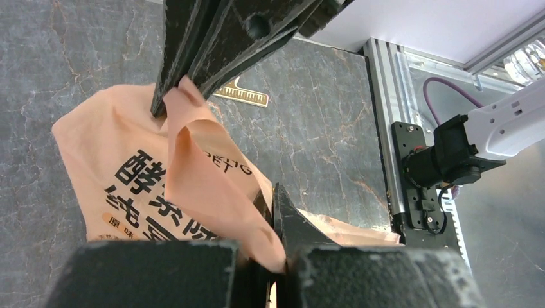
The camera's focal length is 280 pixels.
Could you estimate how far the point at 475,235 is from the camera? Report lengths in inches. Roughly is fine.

That's 20 in.

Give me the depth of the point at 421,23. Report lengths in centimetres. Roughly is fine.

It's roughly 58 cm from the lens.

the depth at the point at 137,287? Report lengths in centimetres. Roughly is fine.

That's 3 cm.

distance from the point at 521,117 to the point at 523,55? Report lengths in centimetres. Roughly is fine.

It's about 59 cm.

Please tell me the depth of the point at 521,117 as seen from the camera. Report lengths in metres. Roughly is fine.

Approximately 0.31 m.

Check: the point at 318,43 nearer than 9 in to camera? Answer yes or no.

no

